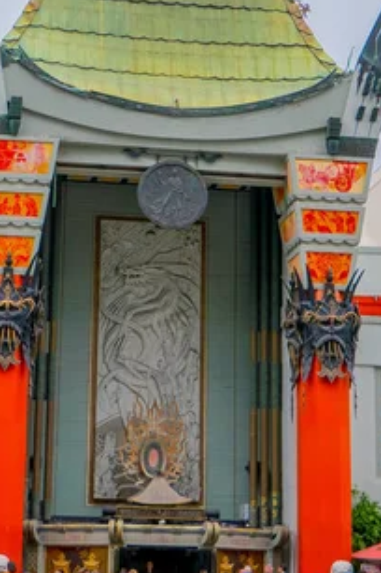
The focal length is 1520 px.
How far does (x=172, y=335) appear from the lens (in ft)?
130

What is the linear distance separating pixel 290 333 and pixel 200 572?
6.12 meters

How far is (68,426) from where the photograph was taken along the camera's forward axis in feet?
127

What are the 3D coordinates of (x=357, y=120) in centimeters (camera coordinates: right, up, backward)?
(411, 408, -3727)

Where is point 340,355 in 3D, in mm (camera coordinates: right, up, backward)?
(3600, -1650, -36648)

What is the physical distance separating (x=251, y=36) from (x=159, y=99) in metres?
3.27

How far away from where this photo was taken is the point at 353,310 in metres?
36.9

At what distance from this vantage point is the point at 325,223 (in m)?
36.9

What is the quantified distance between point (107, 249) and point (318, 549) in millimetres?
9552

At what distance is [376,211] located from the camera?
7212 centimetres

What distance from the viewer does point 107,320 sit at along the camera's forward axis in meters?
39.3

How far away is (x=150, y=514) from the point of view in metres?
37.6

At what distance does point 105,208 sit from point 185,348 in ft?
13.9

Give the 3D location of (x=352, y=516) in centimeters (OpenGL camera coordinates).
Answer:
(394, -560, -3760)

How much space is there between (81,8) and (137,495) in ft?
40.6

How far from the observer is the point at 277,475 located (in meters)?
38.2

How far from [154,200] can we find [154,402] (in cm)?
559

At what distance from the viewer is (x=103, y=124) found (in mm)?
36310
